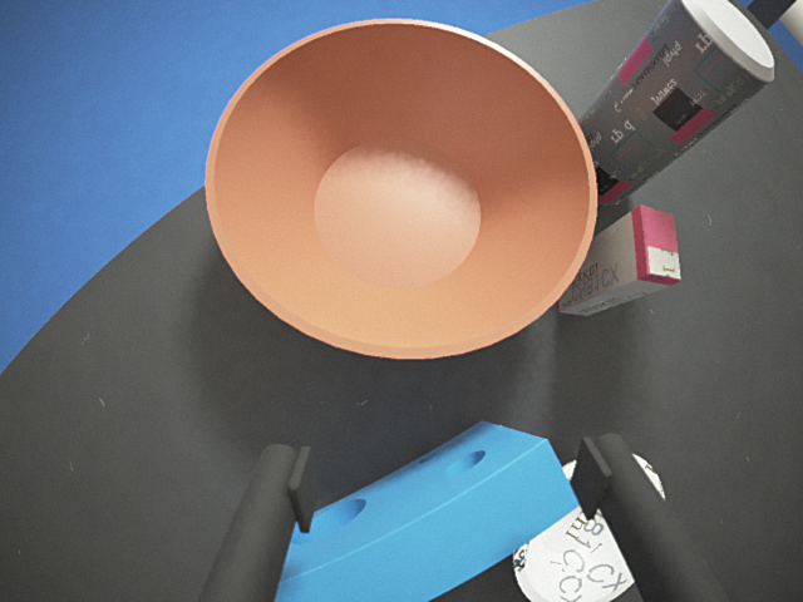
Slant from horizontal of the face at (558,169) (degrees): 65
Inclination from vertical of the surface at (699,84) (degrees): 0
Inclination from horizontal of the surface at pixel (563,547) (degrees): 2
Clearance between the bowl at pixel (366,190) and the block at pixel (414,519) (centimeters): 3.4
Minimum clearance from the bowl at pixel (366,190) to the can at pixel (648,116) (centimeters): 2.2
